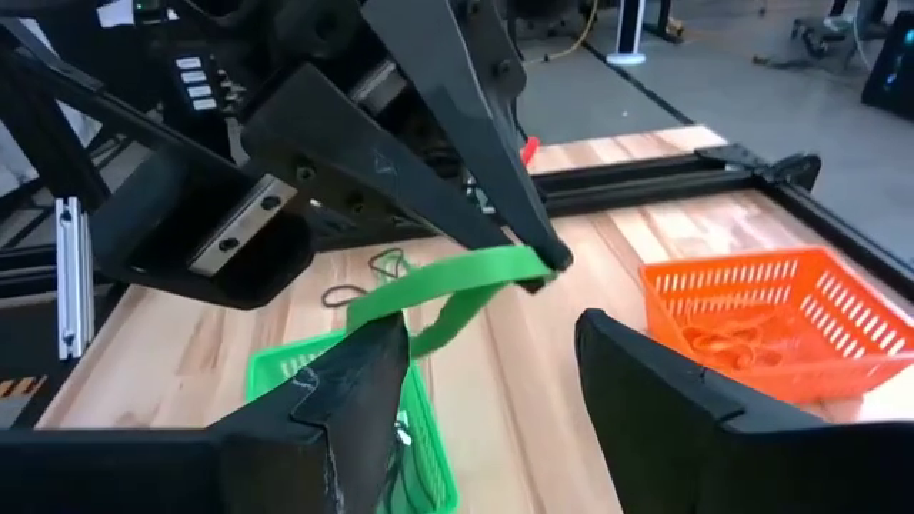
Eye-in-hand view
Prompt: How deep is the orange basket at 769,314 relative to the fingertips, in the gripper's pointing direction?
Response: Around 24.7 cm.

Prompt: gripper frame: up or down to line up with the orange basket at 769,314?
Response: Down.

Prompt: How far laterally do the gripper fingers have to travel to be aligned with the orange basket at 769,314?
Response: Right: 25.1 cm.

